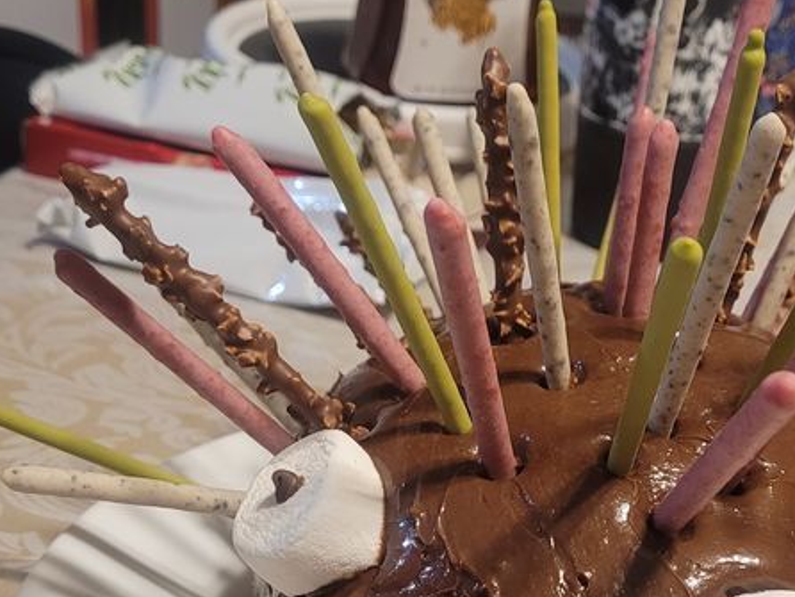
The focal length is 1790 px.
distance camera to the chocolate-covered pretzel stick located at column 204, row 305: 16.9in
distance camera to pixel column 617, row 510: 16.1in
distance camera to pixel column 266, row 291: 30.7in
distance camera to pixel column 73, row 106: 32.5in
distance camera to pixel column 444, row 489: 16.3in
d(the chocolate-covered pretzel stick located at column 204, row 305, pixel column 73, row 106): 17.2in
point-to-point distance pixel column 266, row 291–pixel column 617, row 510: 16.0in
